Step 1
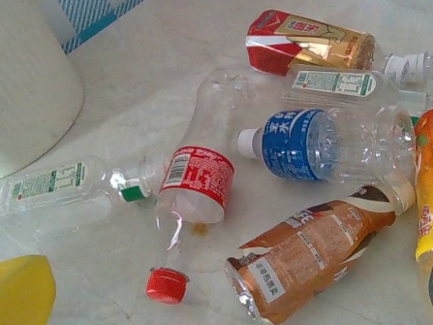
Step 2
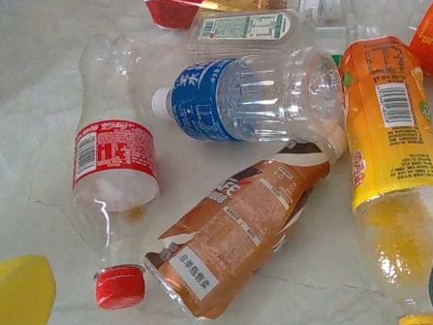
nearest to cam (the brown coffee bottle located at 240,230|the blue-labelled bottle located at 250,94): The brown coffee bottle
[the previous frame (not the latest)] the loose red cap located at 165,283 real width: 0.03 meters
